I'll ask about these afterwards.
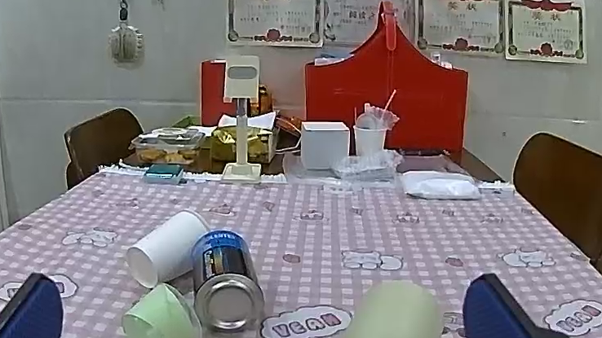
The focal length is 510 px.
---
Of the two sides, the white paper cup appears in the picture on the left.
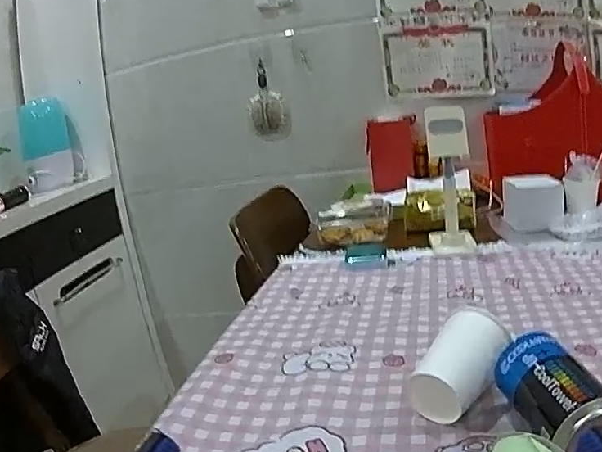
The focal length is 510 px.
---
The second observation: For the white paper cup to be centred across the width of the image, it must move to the left.
